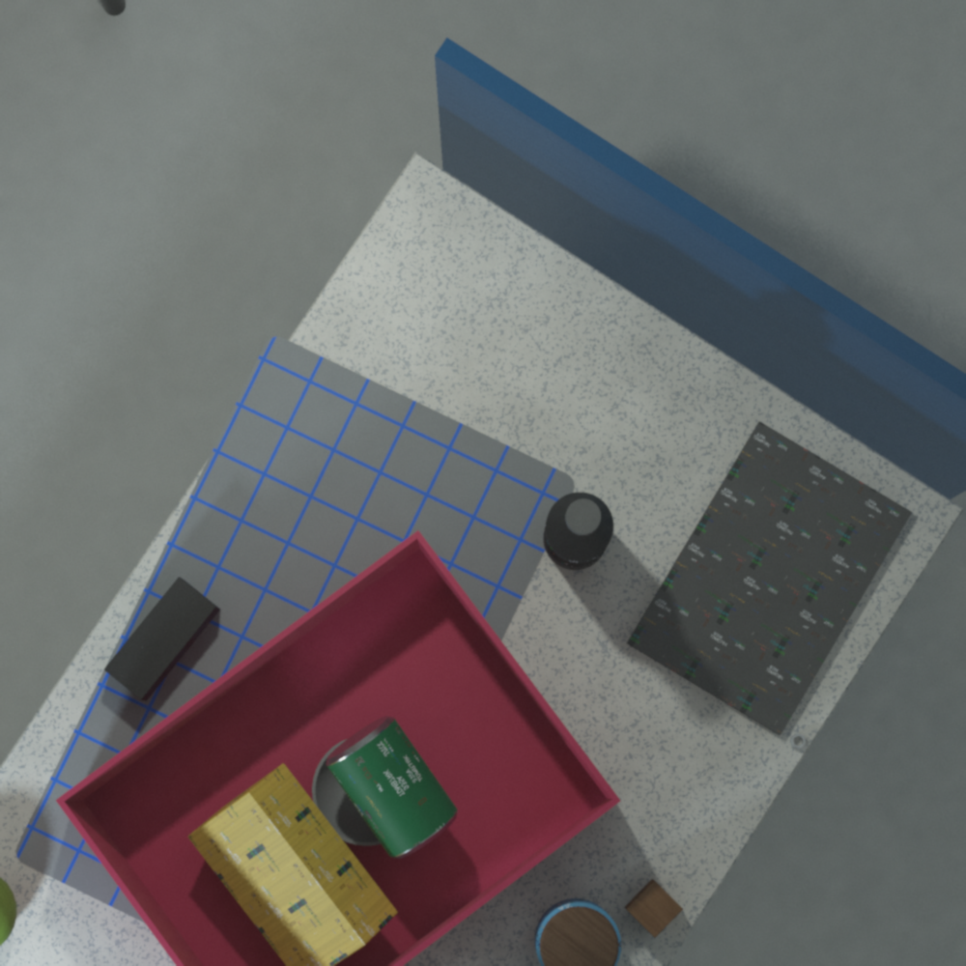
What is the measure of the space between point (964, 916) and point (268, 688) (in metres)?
1.117

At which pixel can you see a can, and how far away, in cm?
[392,787], 253.8 cm

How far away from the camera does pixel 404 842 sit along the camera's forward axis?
2545 millimetres

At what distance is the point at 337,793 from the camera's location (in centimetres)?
264.1

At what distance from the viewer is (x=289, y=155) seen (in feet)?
11.450

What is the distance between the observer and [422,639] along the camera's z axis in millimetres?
2661

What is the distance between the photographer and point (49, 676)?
3.426 metres

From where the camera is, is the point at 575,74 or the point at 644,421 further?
the point at 575,74

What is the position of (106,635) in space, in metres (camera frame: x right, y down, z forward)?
(-0.350, 0.142, 2.665)

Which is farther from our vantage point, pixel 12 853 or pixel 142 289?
pixel 142 289

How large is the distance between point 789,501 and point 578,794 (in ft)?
1.102

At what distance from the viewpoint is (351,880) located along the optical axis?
2.561m

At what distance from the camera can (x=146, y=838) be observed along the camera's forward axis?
264.3 cm

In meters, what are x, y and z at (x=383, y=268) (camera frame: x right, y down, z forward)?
(-0.093, -0.203, 2.700)

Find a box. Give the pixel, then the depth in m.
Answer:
[293, 873], 2.540 m

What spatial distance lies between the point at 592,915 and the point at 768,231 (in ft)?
3.939

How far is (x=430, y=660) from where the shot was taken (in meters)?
2.659

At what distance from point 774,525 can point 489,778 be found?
35.4 centimetres
